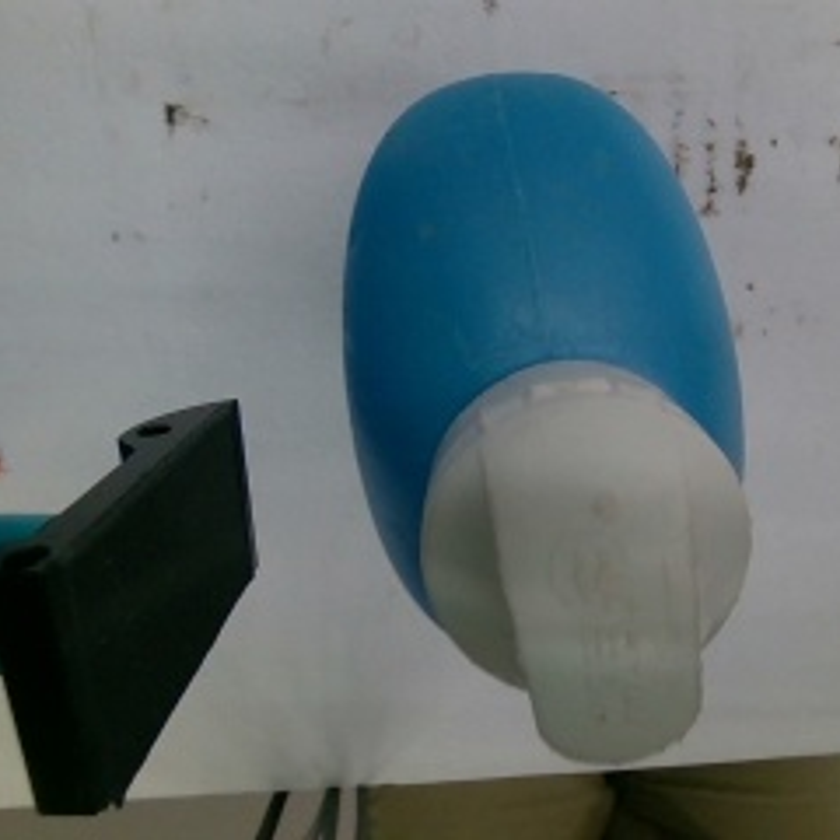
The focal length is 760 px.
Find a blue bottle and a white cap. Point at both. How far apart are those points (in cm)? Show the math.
Blue bottle: at (540, 348), depth ≈ 8.3 cm
White cap: at (586, 512), depth ≈ 6.5 cm
Difference across the image ≈ 1.6 cm
Depth difference = 8.3 − 6.5 = 1.8 cm
Distance = √(difference across the image² + depth difference²) = √(1.6² + 1.8²) = 2.4 cm
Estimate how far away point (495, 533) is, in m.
0.07
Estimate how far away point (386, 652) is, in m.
0.29
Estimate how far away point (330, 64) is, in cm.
23.2
